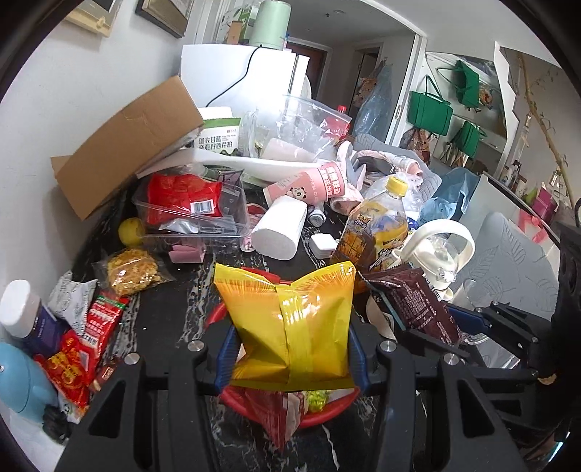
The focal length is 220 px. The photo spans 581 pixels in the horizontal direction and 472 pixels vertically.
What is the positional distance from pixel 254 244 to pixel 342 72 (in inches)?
129.77

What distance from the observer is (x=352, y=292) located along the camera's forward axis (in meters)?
0.10

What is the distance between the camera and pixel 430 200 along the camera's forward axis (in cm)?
137.2

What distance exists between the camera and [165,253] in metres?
0.34

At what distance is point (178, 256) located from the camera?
1.056ft

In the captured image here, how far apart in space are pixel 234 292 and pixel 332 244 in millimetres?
340

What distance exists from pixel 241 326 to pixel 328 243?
1.140 feet

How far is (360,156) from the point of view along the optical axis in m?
0.63

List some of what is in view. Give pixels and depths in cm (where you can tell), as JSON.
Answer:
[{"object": "brown pack", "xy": [414, 305], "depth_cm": 13.0}, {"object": "black marble table", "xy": [160, 320], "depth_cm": 25.5}, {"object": "yellow snack bag", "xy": [291, 327], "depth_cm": 8.6}, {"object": "tea bottle", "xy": [378, 232], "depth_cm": 27.7}, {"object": "red basket", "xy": [321, 415], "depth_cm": 15.8}, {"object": "clear plastic box", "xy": [193, 218]}]

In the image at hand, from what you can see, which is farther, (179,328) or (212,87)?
(212,87)

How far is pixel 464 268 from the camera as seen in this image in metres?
0.54

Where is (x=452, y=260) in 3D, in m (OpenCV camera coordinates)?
(0.208, 0.019, 0.228)

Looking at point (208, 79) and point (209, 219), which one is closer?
point (209, 219)

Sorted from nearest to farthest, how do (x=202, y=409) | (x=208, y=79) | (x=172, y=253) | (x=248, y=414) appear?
(x=202, y=409) < (x=248, y=414) < (x=172, y=253) < (x=208, y=79)

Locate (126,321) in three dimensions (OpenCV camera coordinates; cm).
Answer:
(-22.4, 10.5, 23.4)

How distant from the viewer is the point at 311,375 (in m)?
0.09

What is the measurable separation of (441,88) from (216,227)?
2.31 m

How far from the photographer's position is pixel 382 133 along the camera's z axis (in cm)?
167.9
